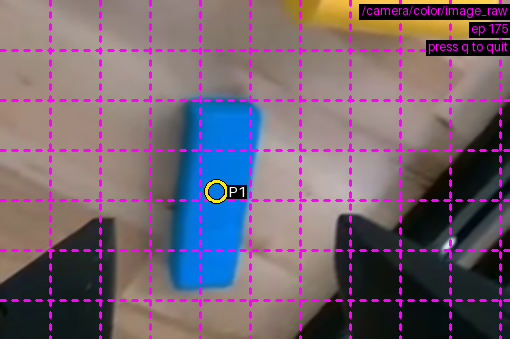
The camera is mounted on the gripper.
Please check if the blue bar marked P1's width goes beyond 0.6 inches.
yep

